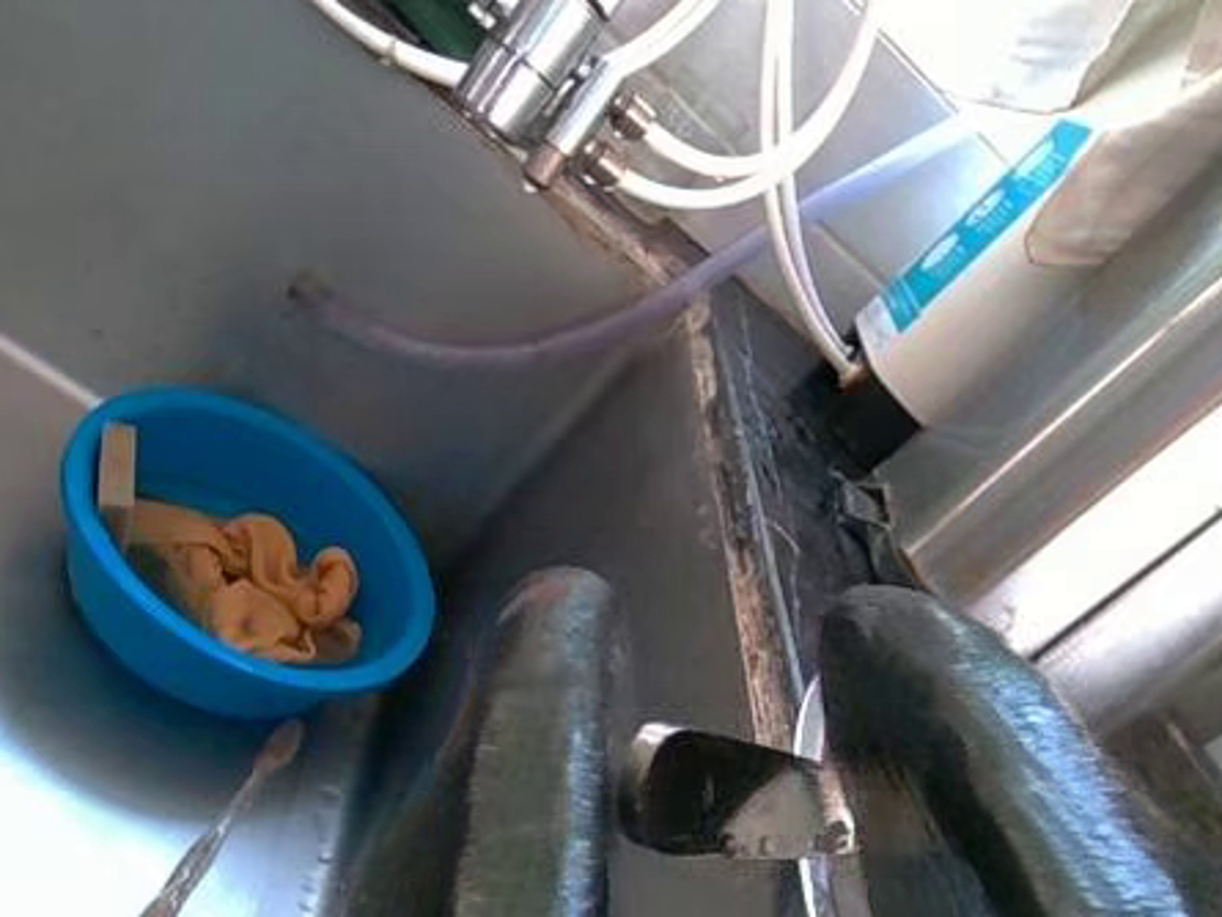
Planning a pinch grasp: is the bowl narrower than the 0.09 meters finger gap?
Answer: No
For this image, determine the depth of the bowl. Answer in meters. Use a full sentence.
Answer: The picture puts the bowl at a depth of 0.495 meters.
